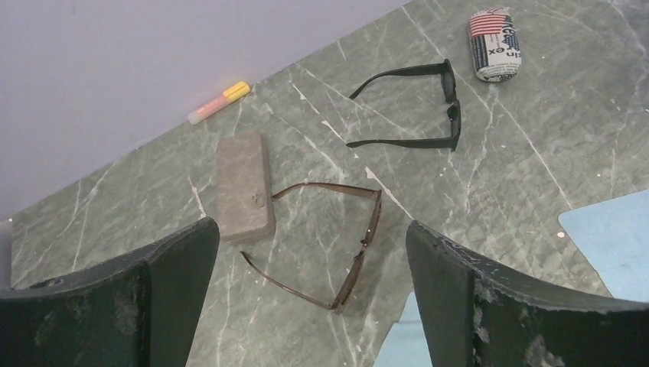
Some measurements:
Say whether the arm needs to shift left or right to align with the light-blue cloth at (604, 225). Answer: Right.
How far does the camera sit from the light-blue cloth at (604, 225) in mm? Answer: Around 359 millimetres.
